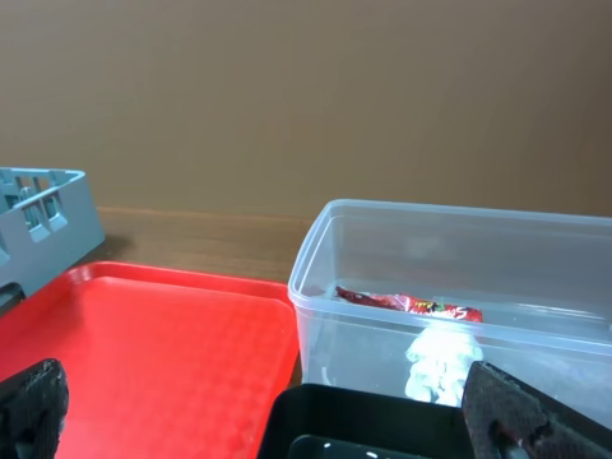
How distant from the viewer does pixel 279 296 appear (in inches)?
17.29

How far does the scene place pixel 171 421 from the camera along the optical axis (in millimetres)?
301

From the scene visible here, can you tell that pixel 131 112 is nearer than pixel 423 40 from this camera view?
No

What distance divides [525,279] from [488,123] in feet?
0.749

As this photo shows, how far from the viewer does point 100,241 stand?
0.559 meters

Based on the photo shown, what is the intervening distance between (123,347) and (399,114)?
0.434 meters

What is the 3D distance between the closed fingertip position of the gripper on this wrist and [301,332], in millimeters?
197

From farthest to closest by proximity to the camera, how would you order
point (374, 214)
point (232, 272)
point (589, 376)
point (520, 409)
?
1. point (232, 272)
2. point (374, 214)
3. point (589, 376)
4. point (520, 409)

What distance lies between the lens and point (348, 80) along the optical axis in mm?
548

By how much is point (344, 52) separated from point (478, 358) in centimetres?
41.4

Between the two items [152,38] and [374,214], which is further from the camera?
[152,38]

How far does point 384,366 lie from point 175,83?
0.491 m

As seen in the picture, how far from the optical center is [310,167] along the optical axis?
0.606 m

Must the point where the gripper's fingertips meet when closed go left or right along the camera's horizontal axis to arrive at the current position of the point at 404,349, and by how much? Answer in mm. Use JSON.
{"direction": "right", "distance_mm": 71}

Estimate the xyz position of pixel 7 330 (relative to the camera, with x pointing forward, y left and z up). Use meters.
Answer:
(0.379, 0.296, -0.101)

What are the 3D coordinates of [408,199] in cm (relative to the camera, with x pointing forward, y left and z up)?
(60.4, -14.4, 4.3)

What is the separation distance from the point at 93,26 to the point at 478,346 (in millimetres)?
628

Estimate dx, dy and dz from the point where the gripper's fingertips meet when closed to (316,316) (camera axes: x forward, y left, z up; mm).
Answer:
(177, -16, -22)

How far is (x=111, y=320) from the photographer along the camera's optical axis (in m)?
0.404

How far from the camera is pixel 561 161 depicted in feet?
1.811

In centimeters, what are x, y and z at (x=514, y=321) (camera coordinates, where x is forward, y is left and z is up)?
(40.5, -19.3, -8.6)

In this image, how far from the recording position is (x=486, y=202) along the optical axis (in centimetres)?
58.9

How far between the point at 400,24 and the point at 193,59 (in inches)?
10.94

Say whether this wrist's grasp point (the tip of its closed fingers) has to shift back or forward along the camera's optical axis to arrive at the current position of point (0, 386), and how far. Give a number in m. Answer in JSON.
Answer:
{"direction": "back", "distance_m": 0.024}

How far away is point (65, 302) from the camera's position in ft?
1.409

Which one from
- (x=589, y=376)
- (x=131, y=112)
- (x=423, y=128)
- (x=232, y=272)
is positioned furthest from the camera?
(x=131, y=112)

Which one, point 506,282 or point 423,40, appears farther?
point 423,40
